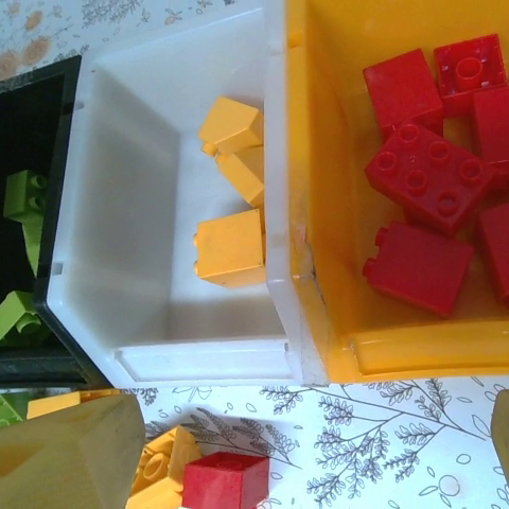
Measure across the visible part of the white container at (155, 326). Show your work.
True size ~ 18.3 cm
Opposite edges: (149, 32), (191, 384)
Size in the image = sqrt((191 - 149)**2 + (384 - 32)**2) = 354 px
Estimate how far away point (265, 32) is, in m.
0.190
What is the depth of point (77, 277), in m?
0.196
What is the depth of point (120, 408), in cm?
8.4
